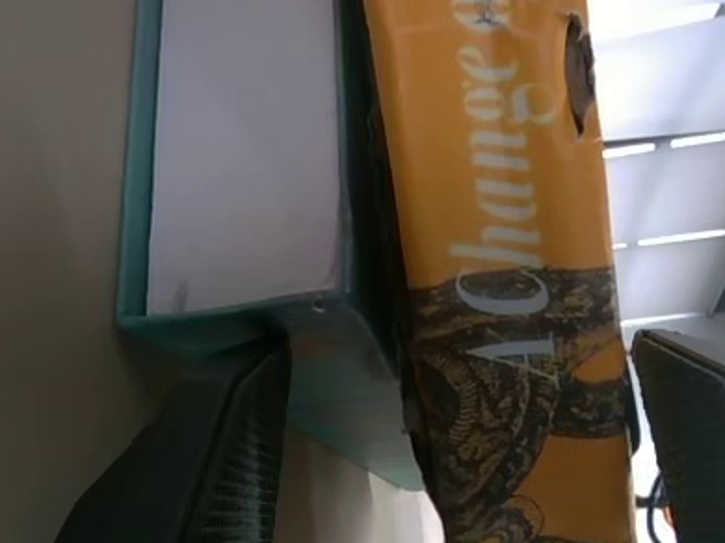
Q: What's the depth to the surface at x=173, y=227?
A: 100 millimeters
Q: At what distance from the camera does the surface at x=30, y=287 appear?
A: 88 millimeters
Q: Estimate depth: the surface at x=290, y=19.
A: 107 millimeters
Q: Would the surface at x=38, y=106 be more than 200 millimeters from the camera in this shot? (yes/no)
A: no
